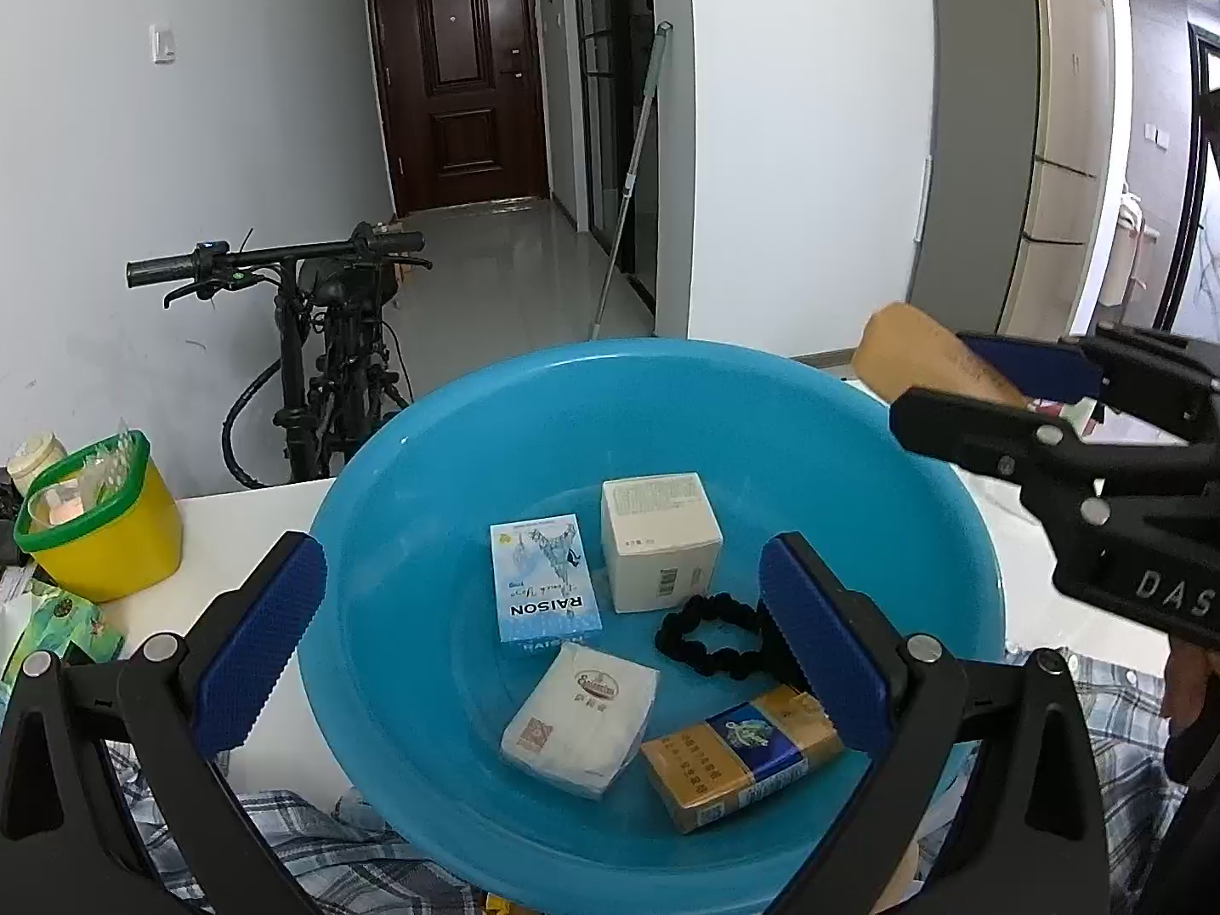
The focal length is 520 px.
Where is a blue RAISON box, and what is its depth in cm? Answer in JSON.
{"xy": [546, 588], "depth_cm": 28.3}
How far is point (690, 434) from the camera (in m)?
0.360
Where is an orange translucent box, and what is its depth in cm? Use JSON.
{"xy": [927, 354], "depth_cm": 11.8}
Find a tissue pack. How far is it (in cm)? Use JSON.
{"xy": [583, 718], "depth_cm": 21.4}
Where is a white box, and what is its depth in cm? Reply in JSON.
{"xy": [661, 542], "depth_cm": 26.2}
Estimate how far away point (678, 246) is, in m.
1.564
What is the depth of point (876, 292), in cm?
160.5
